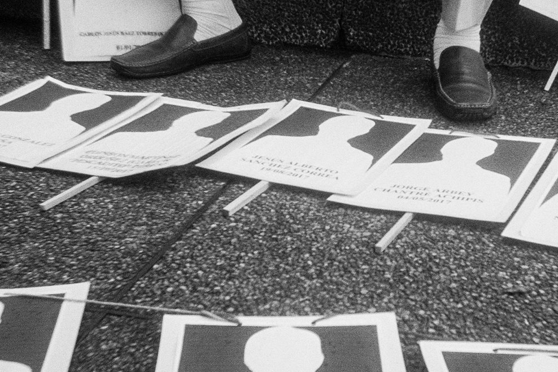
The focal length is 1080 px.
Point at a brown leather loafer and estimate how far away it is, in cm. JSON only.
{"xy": [181, 51], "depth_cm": 205.4}
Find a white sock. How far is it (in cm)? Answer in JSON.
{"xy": [208, 5], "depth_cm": 211.4}
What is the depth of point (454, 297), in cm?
129.9
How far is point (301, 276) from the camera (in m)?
1.334
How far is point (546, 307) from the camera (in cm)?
128.3
